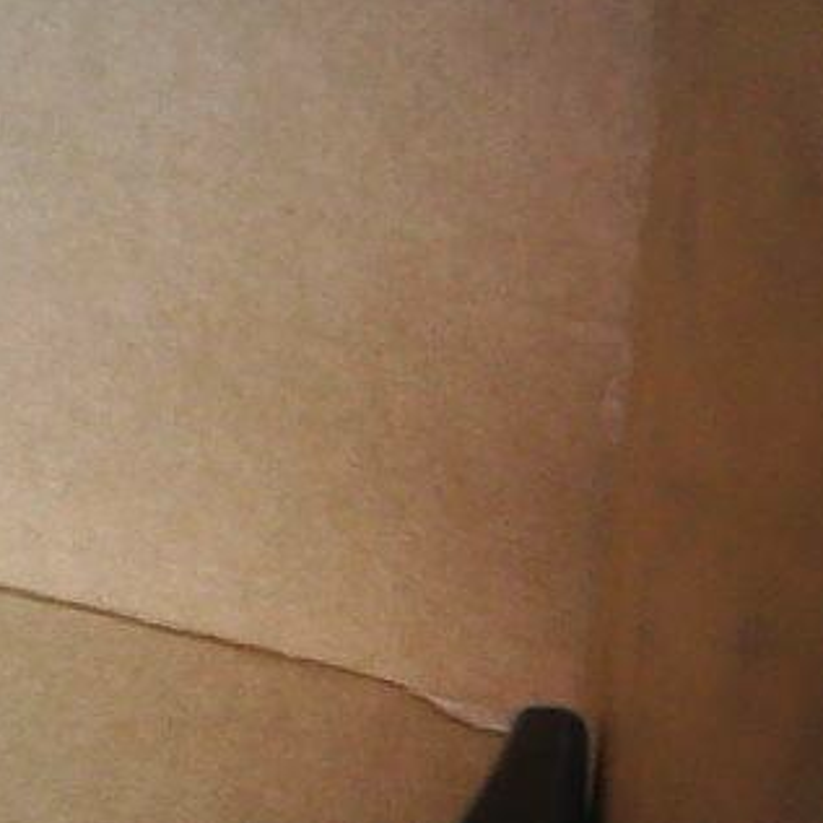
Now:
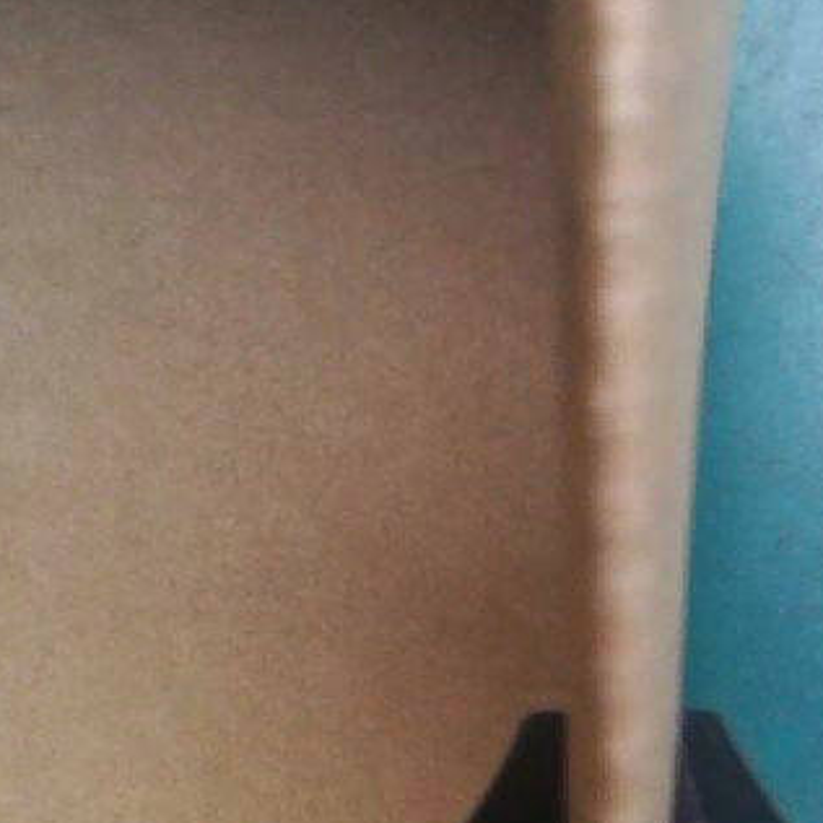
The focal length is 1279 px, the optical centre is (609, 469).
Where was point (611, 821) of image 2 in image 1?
moved
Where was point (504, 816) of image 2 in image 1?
on the gripper
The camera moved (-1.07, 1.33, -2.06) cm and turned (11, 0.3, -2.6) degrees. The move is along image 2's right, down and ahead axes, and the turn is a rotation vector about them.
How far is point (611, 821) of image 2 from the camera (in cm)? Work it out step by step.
Match in image 1: it moved, so can't triangulate
Depth ≈ 8.6 cm
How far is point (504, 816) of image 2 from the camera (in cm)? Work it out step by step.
Match in image 1: it moves with the camera, so can't triangulate
Depth ≈ 9.7 cm
